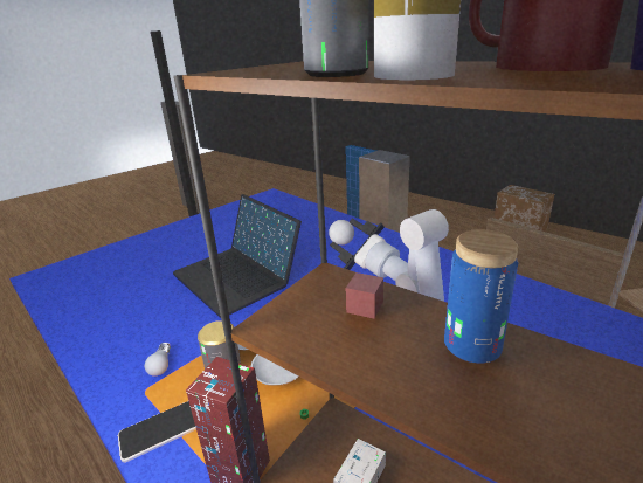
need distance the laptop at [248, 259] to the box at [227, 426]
75.6 centimeters.
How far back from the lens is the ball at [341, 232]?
87.6 centimeters.
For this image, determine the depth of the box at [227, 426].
57.7 centimeters.
